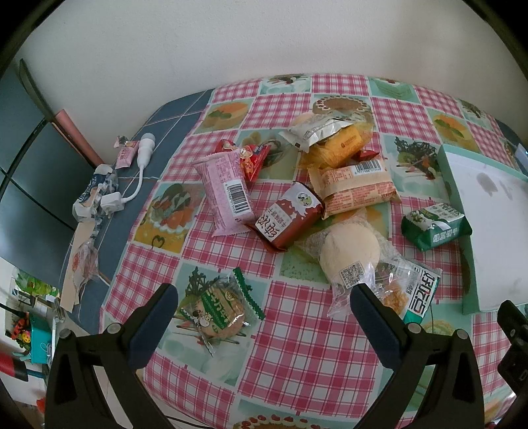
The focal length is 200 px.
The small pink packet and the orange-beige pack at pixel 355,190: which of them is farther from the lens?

The small pink packet.

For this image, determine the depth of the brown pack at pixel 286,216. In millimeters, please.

Approx. 201 mm.

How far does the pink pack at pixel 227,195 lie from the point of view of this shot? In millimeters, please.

Approx. 222 mm.

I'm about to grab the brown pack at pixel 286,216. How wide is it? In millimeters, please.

Approx. 44 mm.

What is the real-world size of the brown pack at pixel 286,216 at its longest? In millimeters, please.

Approx. 68 mm.

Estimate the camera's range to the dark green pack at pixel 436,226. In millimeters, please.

Approx. 141 mm.

